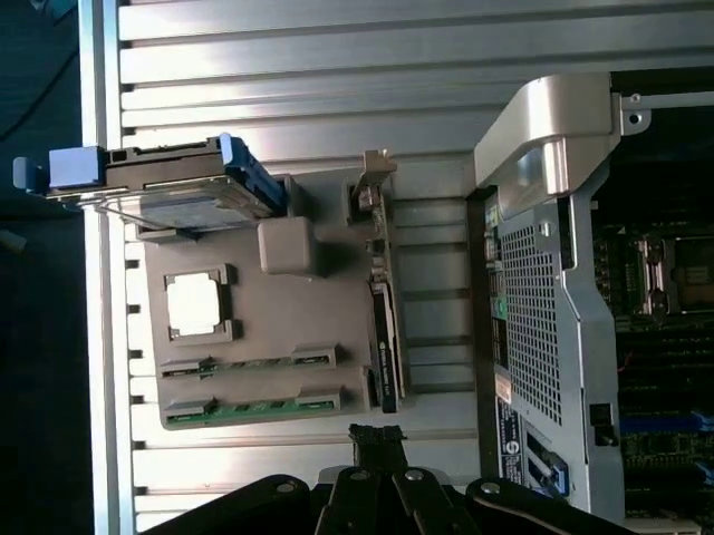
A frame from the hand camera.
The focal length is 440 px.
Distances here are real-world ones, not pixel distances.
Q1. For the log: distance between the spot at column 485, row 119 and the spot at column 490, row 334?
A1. 18.5 cm

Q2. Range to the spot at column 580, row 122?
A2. 20.9 cm

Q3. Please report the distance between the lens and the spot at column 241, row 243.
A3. 37.7 cm

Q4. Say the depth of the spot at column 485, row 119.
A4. 38.0 cm

